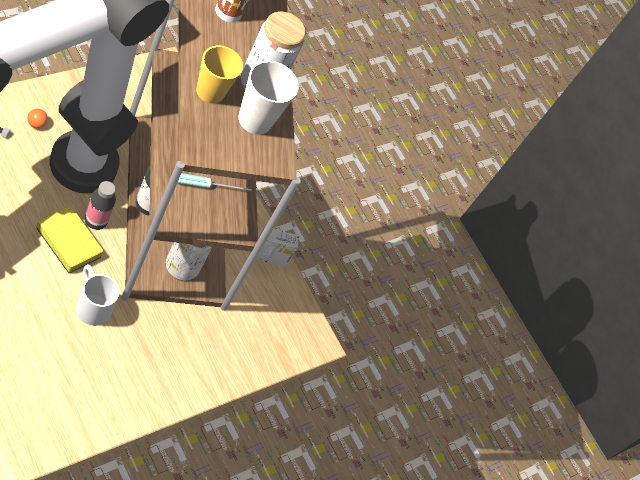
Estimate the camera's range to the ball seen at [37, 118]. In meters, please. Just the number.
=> 2.39
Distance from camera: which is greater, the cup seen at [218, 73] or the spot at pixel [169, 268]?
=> spot at pixel [169, 268]
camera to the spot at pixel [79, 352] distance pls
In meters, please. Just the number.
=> 2.21
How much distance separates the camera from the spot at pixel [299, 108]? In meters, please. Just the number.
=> 3.83
